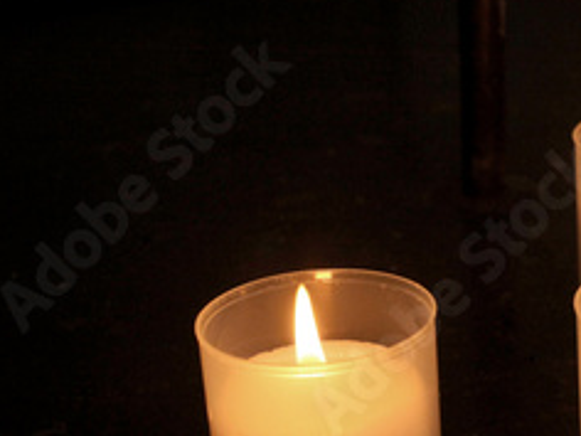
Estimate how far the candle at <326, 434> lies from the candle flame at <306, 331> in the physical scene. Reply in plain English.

Roughly 2.7 centimetres in a straight line.

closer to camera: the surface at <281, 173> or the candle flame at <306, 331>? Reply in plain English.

The candle flame at <306, 331>, it seems.

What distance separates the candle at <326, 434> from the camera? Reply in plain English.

The depth is 53.7 centimetres.

